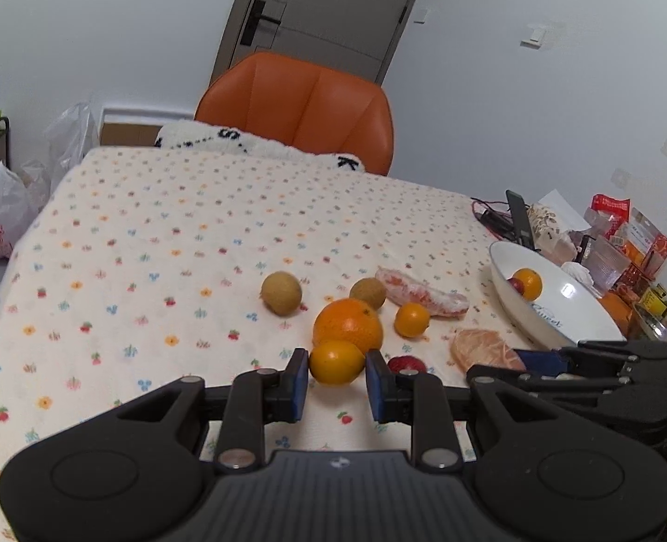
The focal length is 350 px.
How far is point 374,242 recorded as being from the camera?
0.360m

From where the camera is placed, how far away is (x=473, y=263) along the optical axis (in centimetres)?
40.9

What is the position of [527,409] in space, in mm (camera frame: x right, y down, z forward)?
(52, 37, 77)

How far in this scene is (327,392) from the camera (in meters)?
0.186

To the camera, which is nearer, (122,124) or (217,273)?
(217,273)

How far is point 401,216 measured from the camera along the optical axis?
45.8 centimetres

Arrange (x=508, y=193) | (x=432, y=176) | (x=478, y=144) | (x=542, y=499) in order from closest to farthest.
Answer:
(x=542, y=499)
(x=508, y=193)
(x=478, y=144)
(x=432, y=176)

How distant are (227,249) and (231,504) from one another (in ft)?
0.780

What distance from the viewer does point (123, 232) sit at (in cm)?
23.9

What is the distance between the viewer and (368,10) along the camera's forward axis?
1.423 meters

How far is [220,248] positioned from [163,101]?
4.928ft

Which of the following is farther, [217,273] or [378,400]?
[217,273]

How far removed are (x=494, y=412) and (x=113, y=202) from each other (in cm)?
32.3

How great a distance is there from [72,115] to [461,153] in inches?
63.09

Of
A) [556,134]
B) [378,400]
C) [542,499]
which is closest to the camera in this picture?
[542,499]

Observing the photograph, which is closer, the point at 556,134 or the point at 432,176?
the point at 556,134

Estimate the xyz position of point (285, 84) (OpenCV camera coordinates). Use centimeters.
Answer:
(-12.2, -46.5, 77.1)

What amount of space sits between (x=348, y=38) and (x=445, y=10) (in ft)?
1.730

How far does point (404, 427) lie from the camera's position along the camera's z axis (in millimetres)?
181

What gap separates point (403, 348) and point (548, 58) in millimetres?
1283

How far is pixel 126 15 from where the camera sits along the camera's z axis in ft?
3.249

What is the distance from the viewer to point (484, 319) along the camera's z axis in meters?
0.307

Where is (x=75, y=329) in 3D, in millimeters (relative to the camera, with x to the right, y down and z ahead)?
(-146, 33, 154)
